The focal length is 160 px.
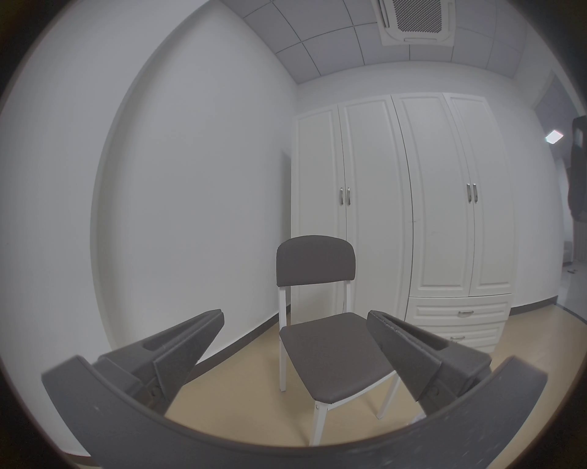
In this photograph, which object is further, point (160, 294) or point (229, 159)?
point (229, 159)

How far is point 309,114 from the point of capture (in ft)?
3.461

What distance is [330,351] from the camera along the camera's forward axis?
424mm

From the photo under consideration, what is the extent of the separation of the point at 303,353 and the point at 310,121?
1408 millimetres

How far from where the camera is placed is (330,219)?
3.304ft

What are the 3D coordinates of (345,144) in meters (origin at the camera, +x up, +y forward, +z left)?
(0.608, 0.943, -0.352)

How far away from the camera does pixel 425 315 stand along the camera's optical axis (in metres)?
0.707

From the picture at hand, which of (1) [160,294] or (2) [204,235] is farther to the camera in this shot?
(2) [204,235]

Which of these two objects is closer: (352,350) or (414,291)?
(352,350)

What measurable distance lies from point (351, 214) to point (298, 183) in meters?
0.439

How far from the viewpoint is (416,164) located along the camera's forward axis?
29.07 inches

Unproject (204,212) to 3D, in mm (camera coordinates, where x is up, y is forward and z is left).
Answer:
(121, 764, 467)

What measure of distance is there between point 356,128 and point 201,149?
0.973 metres

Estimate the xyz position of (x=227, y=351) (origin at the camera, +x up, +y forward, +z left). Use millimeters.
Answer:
(-748, 837, 423)

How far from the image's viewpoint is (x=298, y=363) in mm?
380

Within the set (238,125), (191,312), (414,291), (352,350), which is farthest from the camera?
(238,125)

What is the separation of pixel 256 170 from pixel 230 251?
2.025ft

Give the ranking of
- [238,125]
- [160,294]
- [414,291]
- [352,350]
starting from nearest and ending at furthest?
[352,350], [160,294], [414,291], [238,125]

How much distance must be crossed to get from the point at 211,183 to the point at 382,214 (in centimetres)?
99.0

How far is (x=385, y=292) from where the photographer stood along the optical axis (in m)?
0.840

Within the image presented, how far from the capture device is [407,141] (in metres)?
0.751

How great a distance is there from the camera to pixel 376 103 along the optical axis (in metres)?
0.816

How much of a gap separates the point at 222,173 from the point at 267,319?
1155mm
